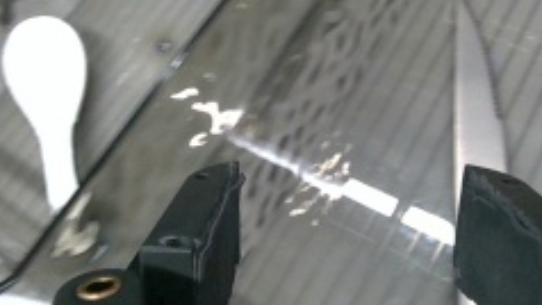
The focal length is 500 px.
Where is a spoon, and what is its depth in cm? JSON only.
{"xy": [44, 55], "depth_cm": 26.0}
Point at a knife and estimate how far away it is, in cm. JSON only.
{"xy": [479, 135], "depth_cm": 21.7}
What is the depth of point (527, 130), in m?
0.216
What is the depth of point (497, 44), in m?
0.236
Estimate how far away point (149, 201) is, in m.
0.192
